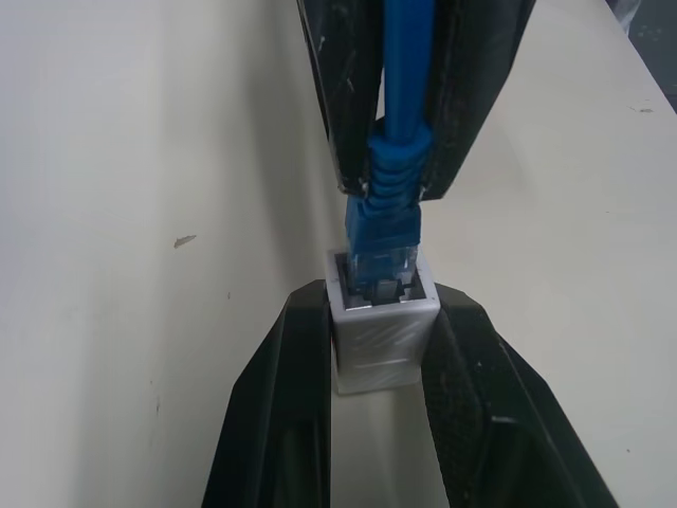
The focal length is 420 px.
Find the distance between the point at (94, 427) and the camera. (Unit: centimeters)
9.8
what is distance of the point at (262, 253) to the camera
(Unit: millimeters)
120
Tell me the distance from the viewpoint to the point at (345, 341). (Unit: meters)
0.082
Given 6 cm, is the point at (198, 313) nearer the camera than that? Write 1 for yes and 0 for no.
0
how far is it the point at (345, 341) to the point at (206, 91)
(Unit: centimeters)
11.2
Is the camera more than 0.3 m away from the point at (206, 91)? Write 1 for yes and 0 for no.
0
